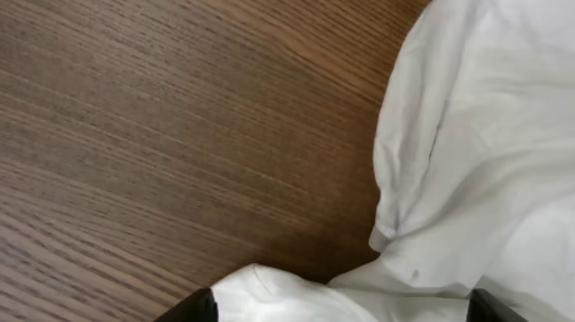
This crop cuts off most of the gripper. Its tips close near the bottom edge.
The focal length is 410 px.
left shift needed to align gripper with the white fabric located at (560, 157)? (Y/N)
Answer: N
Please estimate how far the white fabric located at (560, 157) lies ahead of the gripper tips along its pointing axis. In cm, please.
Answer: 13.5
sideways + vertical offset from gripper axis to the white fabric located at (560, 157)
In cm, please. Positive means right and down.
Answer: (12.1, 2.4)
